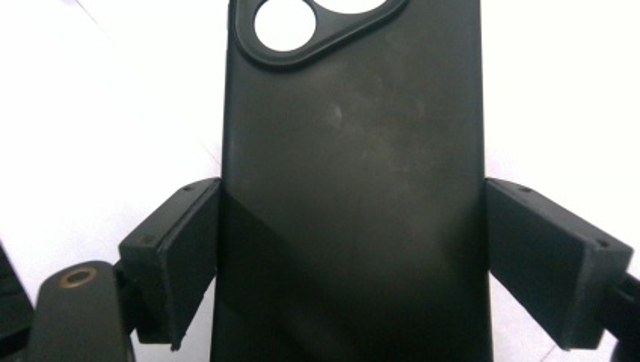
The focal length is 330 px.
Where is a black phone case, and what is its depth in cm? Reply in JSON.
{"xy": [352, 252], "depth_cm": 8.2}
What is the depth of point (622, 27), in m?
0.182
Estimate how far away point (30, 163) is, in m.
0.180
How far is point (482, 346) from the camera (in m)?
0.082
